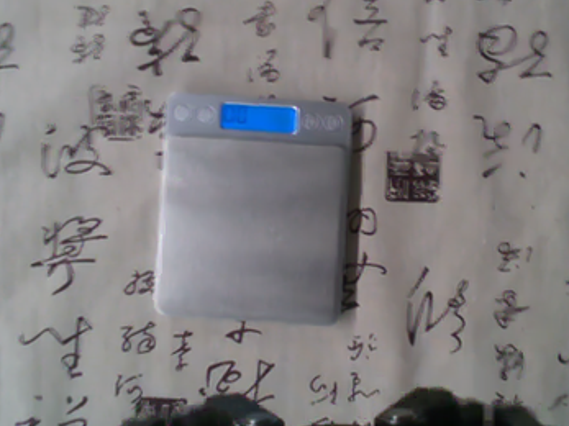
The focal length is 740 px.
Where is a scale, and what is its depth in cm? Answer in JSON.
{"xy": [256, 153], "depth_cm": 40.9}
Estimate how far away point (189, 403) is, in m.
0.415
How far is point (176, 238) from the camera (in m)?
0.411
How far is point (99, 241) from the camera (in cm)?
41.9
